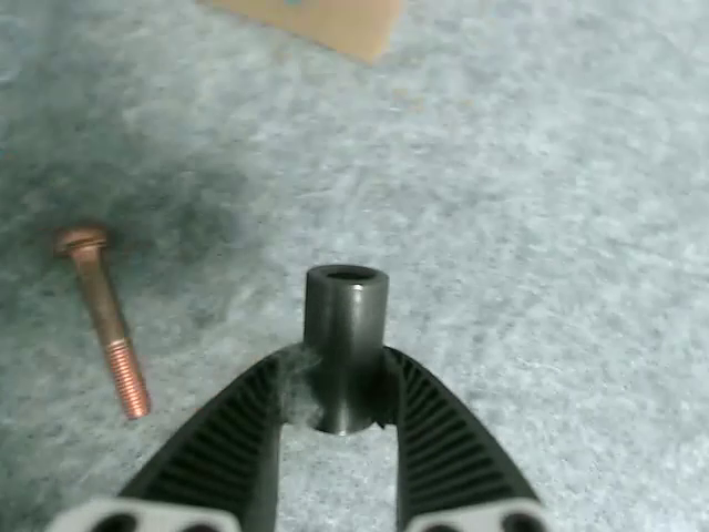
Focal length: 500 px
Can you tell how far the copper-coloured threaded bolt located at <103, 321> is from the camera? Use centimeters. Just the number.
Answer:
18.7
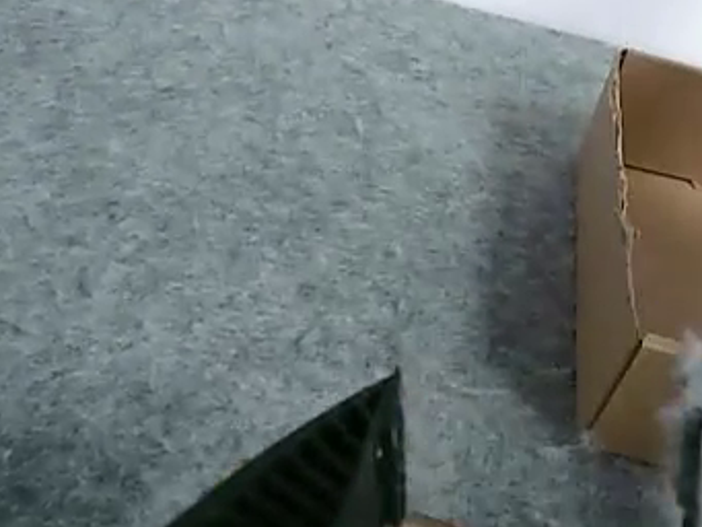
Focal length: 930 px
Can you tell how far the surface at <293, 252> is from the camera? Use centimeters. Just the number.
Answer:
31.0
